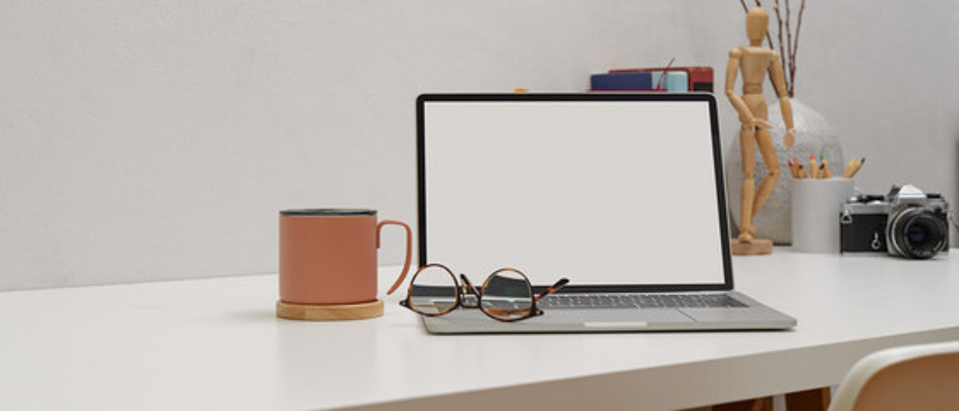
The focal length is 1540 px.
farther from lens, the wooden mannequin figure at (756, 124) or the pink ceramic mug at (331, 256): The wooden mannequin figure.
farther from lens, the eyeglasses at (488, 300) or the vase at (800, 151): The vase.
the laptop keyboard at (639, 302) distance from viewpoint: 1.4 m.
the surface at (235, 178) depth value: 1.7 m.
